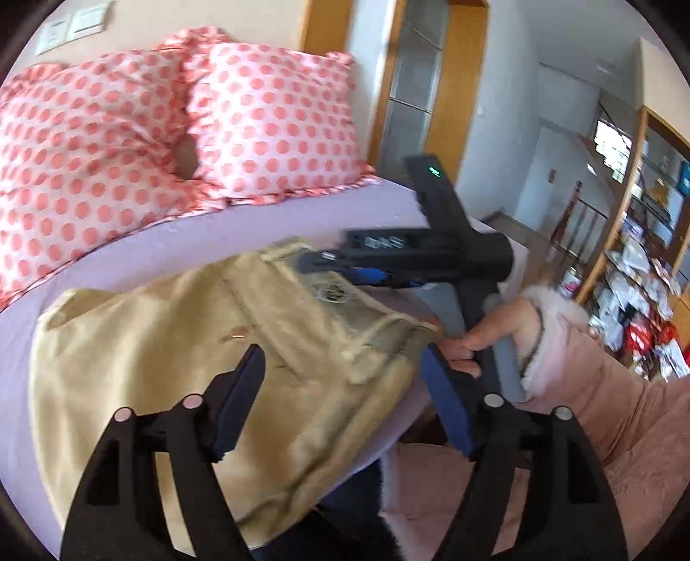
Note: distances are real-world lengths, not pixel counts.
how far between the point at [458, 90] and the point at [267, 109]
64.2 in

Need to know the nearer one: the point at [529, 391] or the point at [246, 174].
the point at [529, 391]

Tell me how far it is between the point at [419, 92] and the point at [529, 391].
72.5 in

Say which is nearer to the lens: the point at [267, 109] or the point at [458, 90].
the point at [267, 109]

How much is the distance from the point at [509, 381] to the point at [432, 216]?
5.6 in

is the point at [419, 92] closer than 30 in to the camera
no

